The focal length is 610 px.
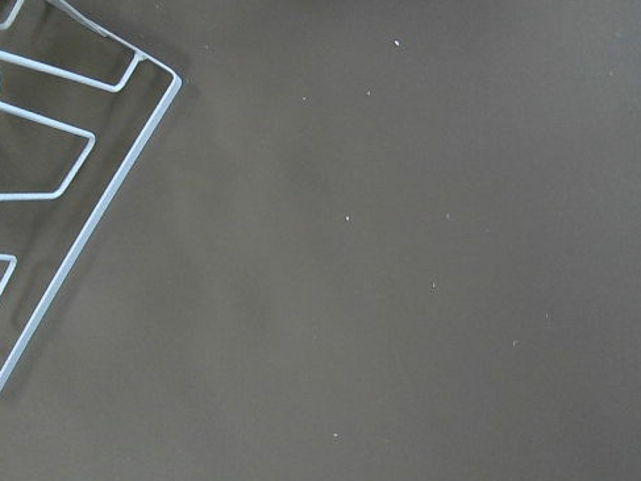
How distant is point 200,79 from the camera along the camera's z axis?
365mm

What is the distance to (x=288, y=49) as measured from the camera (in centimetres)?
36.5

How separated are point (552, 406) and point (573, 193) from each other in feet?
0.424

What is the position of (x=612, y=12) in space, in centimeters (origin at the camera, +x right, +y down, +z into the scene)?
(17.6, -13.7, 36.4)

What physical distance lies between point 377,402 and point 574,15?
26.2cm

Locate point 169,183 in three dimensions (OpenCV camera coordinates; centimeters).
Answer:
(-9.1, -3.4, 36.8)

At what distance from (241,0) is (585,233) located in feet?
0.820

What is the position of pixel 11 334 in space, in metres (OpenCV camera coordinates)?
(-0.188, 0.057, 0.371)

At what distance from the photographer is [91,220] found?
1.206ft

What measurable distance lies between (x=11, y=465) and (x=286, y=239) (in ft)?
0.712

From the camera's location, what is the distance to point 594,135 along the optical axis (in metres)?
0.368

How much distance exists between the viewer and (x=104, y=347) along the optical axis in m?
0.372

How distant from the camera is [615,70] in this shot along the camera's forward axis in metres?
0.366

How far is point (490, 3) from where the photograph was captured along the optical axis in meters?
0.364

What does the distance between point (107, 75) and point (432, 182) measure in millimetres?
206

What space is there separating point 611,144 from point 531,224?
6.8 cm

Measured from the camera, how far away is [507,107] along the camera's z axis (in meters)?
0.367

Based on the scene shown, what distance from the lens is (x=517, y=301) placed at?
14.65 inches
